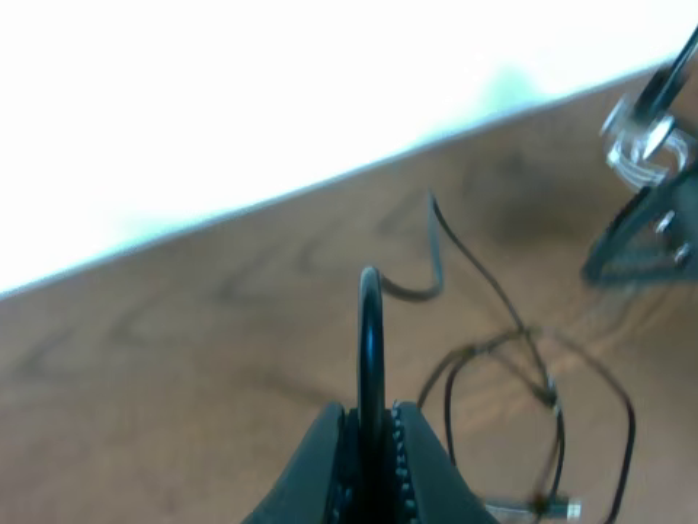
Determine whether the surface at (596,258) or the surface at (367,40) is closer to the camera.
surface at (596,258)

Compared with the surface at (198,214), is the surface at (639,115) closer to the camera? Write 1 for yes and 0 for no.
1

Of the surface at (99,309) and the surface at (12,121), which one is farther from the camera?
surface at (99,309)

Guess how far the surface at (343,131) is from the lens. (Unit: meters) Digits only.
0.564

